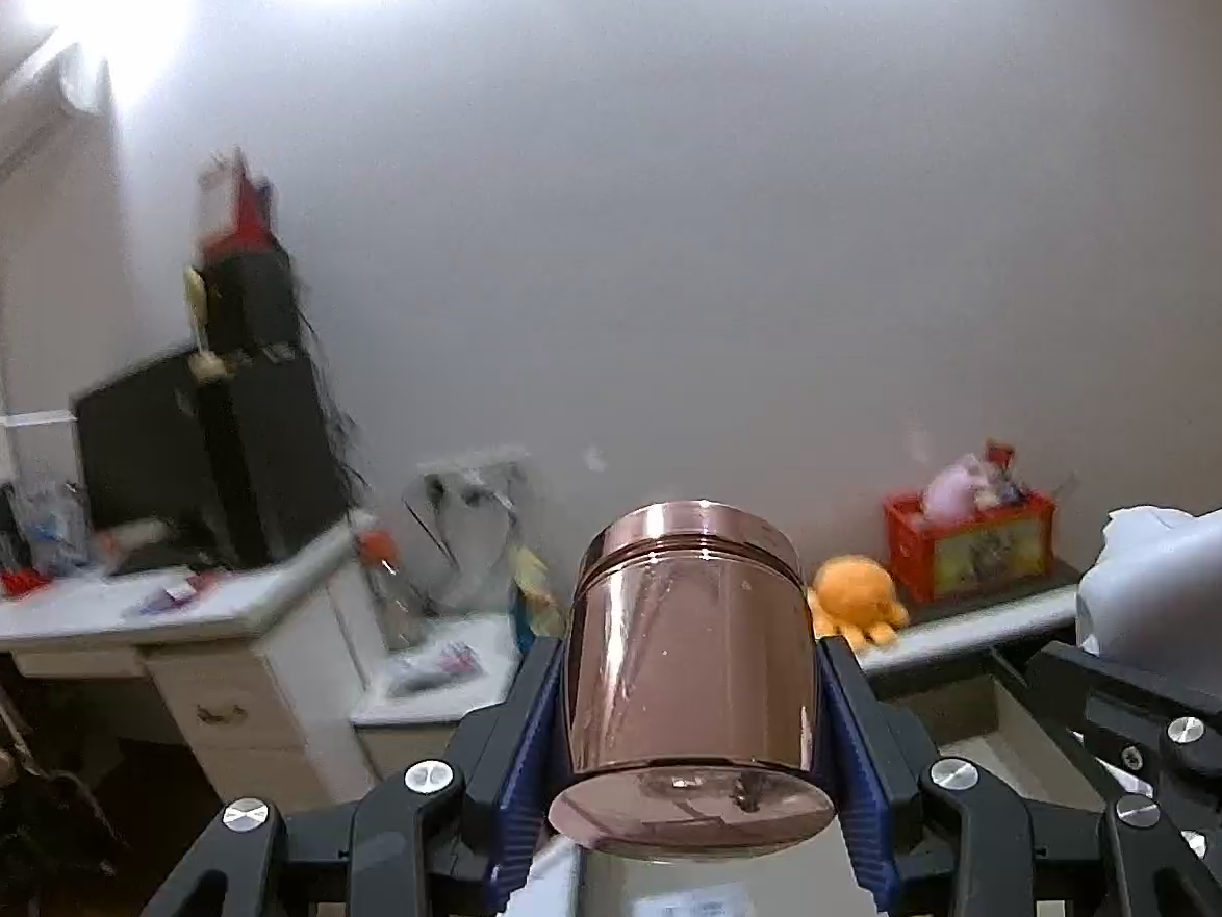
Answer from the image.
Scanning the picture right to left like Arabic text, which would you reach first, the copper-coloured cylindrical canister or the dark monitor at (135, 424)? The copper-coloured cylindrical canister.
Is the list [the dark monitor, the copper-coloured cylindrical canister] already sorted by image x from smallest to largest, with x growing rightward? Yes.
